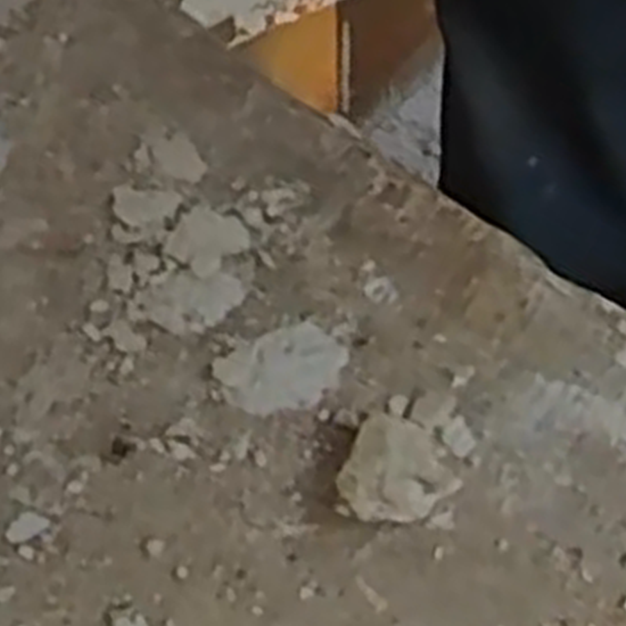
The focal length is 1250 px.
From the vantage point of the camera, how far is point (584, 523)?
0.391ft

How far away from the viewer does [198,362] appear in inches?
5.16

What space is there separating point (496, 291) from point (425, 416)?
0.018m

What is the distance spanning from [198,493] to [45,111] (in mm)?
54

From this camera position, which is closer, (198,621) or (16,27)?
(198,621)

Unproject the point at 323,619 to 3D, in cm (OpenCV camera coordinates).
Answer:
(0.1, 2.9, 11.5)

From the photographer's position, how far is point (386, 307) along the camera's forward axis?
134mm

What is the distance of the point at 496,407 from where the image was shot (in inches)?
4.97

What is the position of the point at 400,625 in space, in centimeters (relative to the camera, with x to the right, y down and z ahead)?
(0.8, 2.9, 11.4)

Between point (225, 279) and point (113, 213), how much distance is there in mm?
16

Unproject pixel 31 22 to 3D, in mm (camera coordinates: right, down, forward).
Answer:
(-35, -36, 158)

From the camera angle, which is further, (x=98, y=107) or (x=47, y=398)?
(x=98, y=107)

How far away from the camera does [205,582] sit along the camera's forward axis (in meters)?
0.118

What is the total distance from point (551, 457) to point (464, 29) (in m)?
0.451

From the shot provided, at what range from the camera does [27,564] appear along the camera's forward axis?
4.70 inches

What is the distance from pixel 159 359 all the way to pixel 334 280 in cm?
2.1

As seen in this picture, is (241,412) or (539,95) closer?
(241,412)

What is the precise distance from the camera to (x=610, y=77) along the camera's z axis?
0.536 metres

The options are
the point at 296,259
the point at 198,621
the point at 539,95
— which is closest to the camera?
the point at 198,621

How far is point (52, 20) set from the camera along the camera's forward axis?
15.8cm

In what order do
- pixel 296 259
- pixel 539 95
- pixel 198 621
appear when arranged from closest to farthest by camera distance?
pixel 198 621 → pixel 296 259 → pixel 539 95

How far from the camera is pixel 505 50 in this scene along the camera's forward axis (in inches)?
21.52

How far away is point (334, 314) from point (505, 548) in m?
0.032
